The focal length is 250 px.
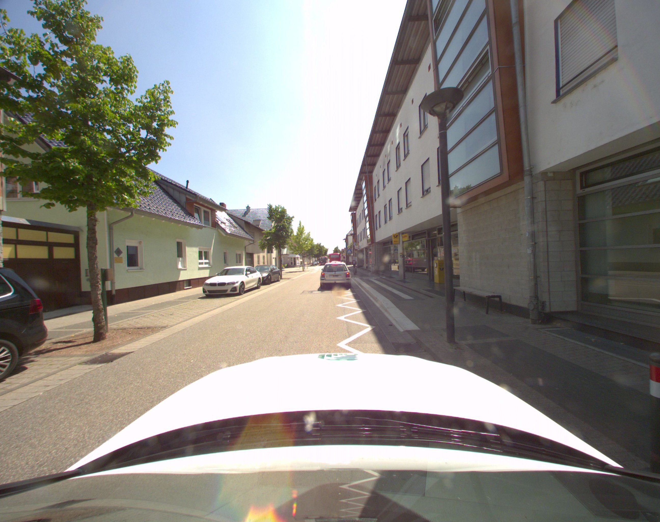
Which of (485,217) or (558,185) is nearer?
(558,185)

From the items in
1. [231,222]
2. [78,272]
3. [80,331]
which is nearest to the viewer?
[80,331]

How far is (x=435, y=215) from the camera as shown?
1020 cm

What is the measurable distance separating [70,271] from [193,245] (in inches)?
281

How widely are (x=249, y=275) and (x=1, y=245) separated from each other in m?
8.34

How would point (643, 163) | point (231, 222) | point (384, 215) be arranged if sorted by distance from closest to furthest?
point (643, 163)
point (384, 215)
point (231, 222)

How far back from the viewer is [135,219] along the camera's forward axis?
1170cm

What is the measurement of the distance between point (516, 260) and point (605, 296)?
174 cm

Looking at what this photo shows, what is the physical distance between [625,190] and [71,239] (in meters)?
17.4

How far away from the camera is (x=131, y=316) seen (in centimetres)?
803

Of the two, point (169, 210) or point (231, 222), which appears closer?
point (169, 210)

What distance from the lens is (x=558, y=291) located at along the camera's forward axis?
507 cm

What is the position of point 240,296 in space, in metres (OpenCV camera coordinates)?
(-4.47, 1.74, 11.74)

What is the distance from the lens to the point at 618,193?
5199 millimetres

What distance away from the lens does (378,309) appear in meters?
7.61

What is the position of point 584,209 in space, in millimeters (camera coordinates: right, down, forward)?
(5038, -1000, 4976)

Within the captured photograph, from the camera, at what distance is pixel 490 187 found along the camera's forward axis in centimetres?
584

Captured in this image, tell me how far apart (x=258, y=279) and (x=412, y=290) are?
922cm

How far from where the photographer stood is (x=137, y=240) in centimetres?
1184

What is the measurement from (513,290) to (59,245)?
49.6 ft

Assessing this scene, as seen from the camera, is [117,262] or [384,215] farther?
[384,215]

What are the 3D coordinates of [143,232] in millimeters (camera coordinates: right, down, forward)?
(-9462, -1296, 12207)

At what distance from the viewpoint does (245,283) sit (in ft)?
42.5
